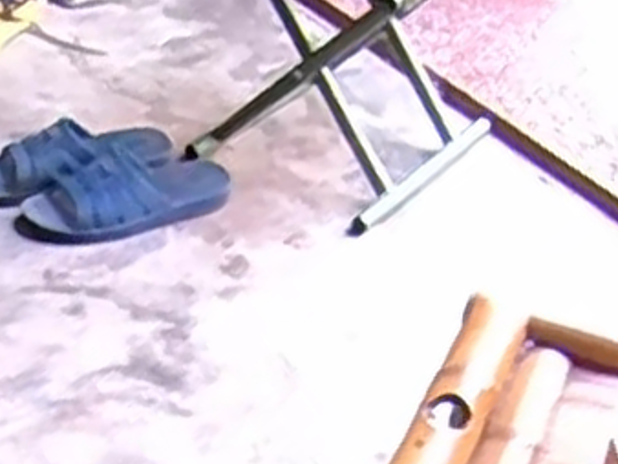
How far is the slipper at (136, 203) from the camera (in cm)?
145.8
